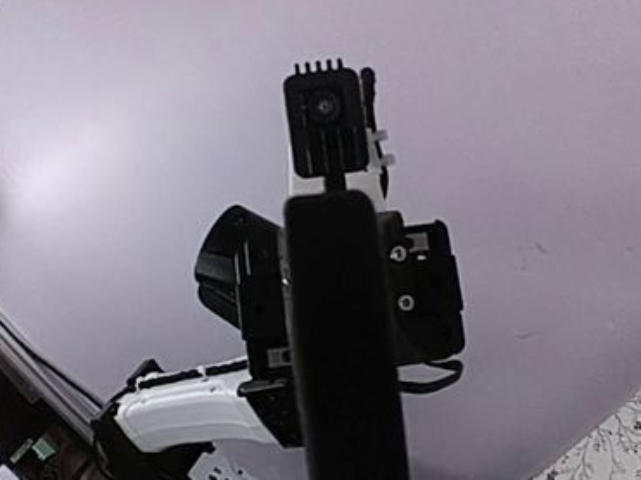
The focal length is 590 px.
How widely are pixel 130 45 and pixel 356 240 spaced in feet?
2.240

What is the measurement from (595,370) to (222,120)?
0.558 meters

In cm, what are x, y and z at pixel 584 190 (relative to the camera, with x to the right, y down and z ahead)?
(31.2, -6.2, 64.9)

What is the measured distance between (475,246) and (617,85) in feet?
0.858

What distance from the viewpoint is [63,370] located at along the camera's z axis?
29.58 inches

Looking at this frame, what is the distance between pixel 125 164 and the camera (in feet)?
2.271

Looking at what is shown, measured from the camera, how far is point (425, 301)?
0.265 metres

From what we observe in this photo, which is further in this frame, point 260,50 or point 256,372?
point 260,50

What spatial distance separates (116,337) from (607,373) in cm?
64.2

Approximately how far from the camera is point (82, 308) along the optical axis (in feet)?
2.399

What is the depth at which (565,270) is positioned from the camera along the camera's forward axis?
66.9 cm

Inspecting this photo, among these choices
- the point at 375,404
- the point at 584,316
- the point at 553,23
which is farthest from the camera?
the point at 584,316

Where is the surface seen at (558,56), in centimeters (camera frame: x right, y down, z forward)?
(27.3, -21.7, 62.4)

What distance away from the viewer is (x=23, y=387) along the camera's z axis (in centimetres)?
85.2

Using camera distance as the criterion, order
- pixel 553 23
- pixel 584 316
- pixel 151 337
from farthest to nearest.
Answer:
1. pixel 151 337
2. pixel 584 316
3. pixel 553 23

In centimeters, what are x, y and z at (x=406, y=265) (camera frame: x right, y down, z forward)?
(4.0, 1.2, 27.1)

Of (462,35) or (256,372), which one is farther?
(462,35)

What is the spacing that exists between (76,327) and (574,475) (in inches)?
25.67

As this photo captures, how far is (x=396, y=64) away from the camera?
644mm

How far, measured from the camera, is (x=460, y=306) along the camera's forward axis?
0.262 meters

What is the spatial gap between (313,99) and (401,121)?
1.322 ft

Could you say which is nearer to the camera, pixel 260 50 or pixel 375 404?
pixel 375 404

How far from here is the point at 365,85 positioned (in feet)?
0.925
